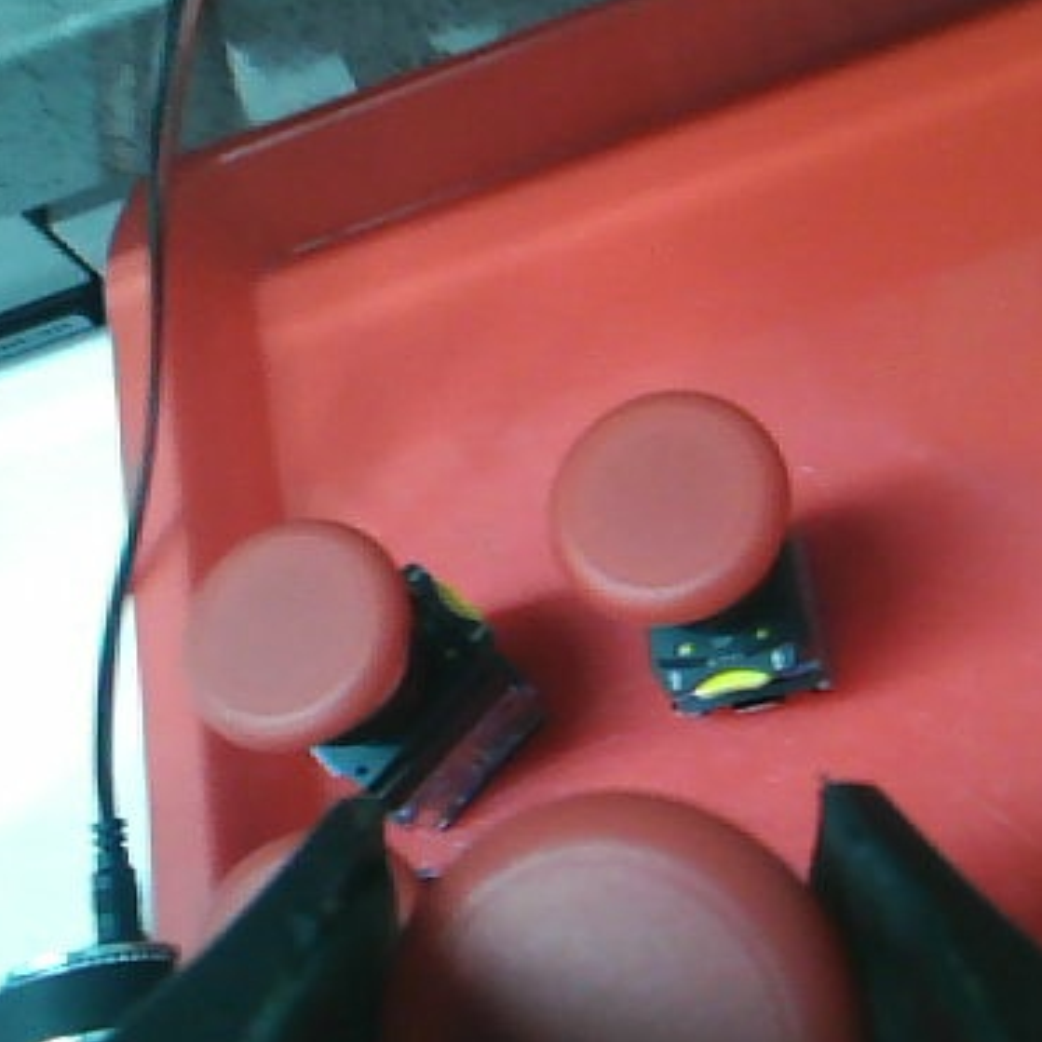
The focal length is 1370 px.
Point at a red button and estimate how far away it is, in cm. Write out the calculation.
Location: (300, 638)
Edges: (189, 666), (409, 603)
Apparent size = sqrt((409 - 189)^2 + (666 - 603)^2) = 229 px
True size: about 3.7 cm
Depth = focal length * true size / apparent size = 1370 * 3.7 / 229 = 22.1 cm
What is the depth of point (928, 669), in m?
0.267
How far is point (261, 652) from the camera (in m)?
0.219
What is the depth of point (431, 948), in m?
0.095
